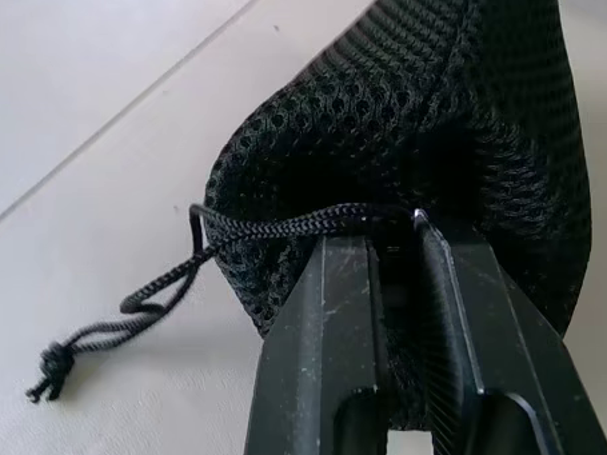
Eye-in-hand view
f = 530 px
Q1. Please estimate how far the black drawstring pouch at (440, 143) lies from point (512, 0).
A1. 3.0 cm

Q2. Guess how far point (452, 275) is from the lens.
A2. 7.6 cm

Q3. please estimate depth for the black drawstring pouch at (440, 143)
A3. 8.9 cm

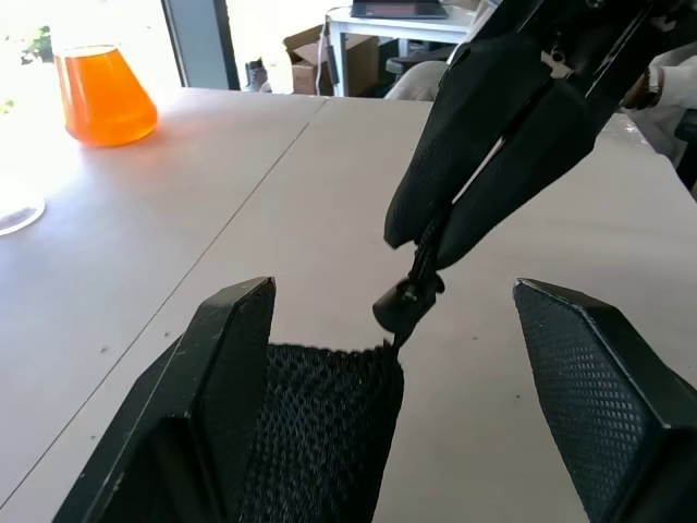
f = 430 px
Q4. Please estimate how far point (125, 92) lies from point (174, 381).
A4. 48.4 cm

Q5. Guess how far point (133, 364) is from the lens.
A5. 23.6 cm

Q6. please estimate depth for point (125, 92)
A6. 45.1 cm

